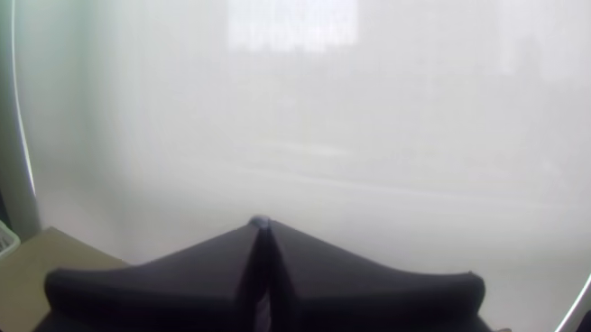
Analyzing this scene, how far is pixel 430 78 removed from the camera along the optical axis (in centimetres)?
47.1

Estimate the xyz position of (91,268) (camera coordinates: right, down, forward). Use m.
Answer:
(-0.479, 0.255, 0.595)

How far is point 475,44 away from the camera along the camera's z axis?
1.414ft

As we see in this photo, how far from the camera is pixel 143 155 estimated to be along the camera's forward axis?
2.192 ft

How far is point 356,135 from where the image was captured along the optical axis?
536mm

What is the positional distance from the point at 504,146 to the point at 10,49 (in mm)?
1508

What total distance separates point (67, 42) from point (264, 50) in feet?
1.95

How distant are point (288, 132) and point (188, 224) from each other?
1.120ft

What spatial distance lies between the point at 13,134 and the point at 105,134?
0.65m

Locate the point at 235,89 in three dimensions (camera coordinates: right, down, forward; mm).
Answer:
(-111, -143, 562)

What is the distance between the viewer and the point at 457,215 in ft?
1.75

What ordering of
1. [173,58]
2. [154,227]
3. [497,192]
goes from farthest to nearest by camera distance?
[154,227] > [173,58] > [497,192]

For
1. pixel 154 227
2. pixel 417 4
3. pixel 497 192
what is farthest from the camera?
pixel 154 227

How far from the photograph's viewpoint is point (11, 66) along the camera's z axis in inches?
29.11

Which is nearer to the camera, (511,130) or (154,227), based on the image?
(511,130)

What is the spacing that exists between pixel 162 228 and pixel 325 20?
2.014ft

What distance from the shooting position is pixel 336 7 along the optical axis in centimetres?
47.0

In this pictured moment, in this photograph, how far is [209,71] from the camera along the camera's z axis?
0.56m

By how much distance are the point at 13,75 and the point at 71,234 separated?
2.104ft

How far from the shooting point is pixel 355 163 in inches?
21.73

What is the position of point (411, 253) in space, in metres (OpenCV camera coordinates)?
(0.237, 0.177, 0.580)

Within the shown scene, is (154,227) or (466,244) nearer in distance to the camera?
(466,244)
